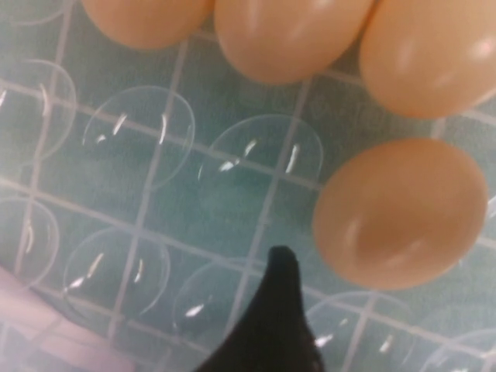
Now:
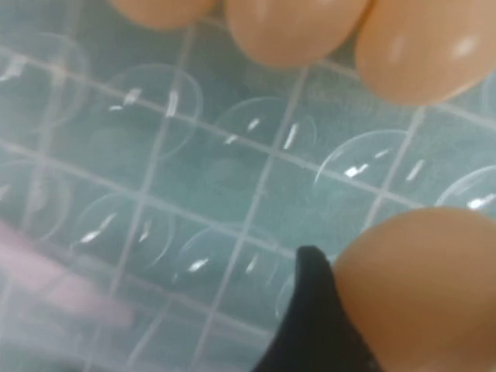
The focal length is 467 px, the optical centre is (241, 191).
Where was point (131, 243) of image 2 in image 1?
[127, 283]
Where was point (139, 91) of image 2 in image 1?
[131, 115]
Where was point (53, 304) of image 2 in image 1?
[46, 353]
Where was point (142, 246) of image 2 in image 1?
[138, 286]
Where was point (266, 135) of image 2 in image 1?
[267, 156]
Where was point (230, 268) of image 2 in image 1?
[236, 307]
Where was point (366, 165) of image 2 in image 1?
hidden
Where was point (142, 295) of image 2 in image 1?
[140, 341]
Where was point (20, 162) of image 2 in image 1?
[10, 198]
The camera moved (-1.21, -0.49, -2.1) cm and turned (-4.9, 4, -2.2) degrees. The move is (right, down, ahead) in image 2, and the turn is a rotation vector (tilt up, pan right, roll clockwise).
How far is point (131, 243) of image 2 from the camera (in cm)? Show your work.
Match in image 1: (127, 283)
Lens distortion: small
With the camera's turn undone = (127, 283) rotated by (4.9, -4, 2.2) degrees = (91, 238)
Disparity in x = 91 − 131 = -40 px
Pixels from centre = 91 − 241 = -150 px
Depth = (focal length × move right − pixels from centre × move ahead) / disparity = (467 × (-1.21) − (-150) × (-2.1)) / (-40) = (-565.07 − 315) / (-40) = -880.07 / (-40) = 22.0 cm
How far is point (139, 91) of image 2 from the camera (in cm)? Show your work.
Match in image 1: (131, 115)
Lens distortion: small
With the camera's turn undone = (131, 115) rotated by (4.9, -4, 2.2) degrees = (97, 66)
Disparity in x = 97 − 139 = -42 px
Pixels from centre = 97 − 241 = -144 px
Depth = (focal length × move right − pixels from centre × move ahead) / disparity = (467 × (-1.21) − (-144) × (-2.1)) / (-42) = (-565.07 − 302.4) / (-42) = -867.47 / (-42) = 20.7 cm
